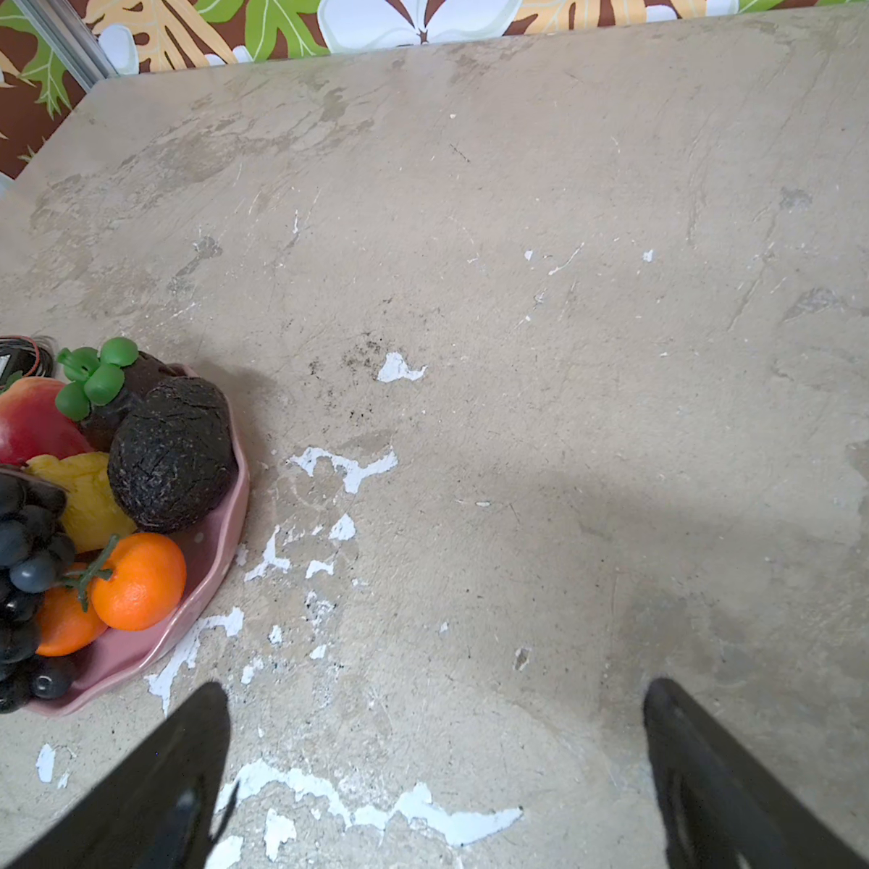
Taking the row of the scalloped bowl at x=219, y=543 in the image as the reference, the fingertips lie below it.
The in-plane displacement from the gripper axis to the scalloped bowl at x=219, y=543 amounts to 11 cm to the left and 7 cm down.
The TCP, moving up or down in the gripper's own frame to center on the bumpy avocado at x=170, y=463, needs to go 3 cm down.
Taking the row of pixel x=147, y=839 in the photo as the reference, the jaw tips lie above it.
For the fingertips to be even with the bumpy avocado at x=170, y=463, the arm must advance 15 cm.
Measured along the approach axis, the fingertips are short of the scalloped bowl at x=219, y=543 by 14 cm.
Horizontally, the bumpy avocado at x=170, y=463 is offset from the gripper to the left.
